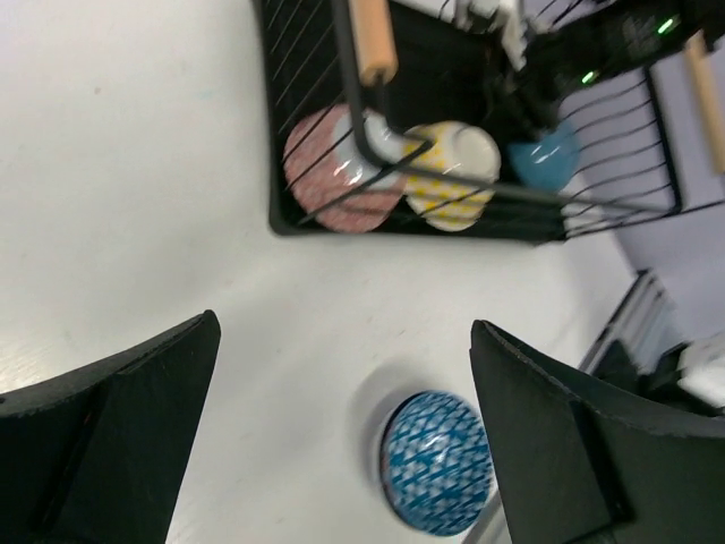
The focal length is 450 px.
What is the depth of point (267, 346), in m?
0.398
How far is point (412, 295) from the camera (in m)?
0.497
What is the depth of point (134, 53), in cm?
39.2
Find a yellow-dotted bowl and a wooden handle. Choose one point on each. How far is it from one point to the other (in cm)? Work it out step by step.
Yellow-dotted bowl: pixel (465, 150), depth: about 43.1 cm
Wooden handle: pixel (376, 53), depth: about 22.5 cm
Difference across the image: about 9.4 cm
Depth difference = 43.1 - 22.5 = 20.6 cm
Straight-line distance = sqrt(difference across the image^2 + depth difference^2) = sqrt(9.4^2 + 20.6^2) = 22.6 cm
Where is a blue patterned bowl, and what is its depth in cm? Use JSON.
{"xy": [436, 467], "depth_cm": 40.2}
